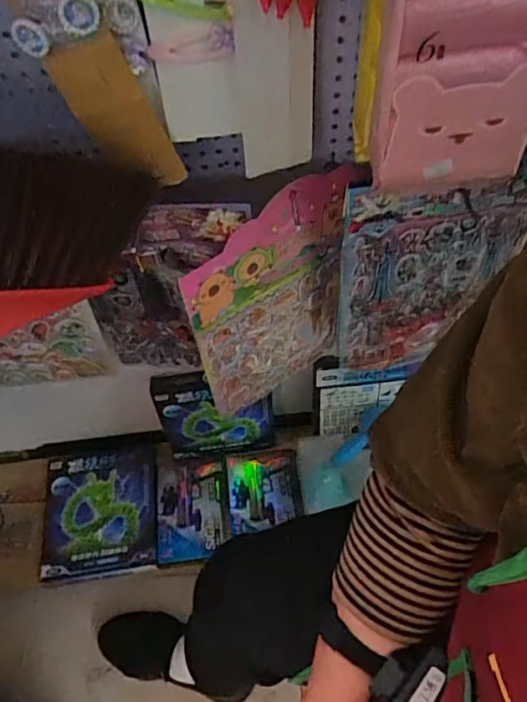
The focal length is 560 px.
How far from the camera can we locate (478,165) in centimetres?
42.3

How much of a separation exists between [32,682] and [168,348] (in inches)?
23.34

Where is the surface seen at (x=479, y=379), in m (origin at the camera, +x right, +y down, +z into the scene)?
(0.116, 0.015, 0.298)

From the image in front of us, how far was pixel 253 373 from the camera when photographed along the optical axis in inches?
26.09

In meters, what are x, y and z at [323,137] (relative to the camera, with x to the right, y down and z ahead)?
(0.055, -0.196, 0.510)

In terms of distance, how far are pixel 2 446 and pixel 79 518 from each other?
0.210m

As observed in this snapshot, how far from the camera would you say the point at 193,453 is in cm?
99.3

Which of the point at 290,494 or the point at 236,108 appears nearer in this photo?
the point at 236,108

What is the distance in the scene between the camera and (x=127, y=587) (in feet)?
3.019

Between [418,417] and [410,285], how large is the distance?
26.8 cm

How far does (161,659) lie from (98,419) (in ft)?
1.314

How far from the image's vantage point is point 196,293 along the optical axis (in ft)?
1.667

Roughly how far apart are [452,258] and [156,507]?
2.077 feet

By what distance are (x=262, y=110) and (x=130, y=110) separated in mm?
148

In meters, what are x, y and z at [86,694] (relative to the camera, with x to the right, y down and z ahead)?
(-0.271, 0.528, 0.854)

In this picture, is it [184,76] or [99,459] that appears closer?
[184,76]

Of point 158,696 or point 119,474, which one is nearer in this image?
point 158,696

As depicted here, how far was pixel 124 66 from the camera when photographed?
15.35 inches

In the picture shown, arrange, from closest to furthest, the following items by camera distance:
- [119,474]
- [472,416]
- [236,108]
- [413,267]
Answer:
[472,416]
[236,108]
[413,267]
[119,474]

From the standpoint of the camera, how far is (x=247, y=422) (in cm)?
94.3

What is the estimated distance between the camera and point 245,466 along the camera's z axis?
970 millimetres

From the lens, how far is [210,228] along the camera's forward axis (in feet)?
1.673

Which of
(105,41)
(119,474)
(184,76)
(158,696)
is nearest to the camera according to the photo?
(105,41)
